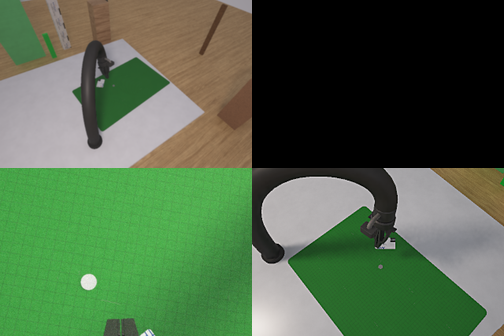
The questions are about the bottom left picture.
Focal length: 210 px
axial distance tip to the coin - 100 mm
planar end effector move to the coin - left by 35 mm, up by 8 mm
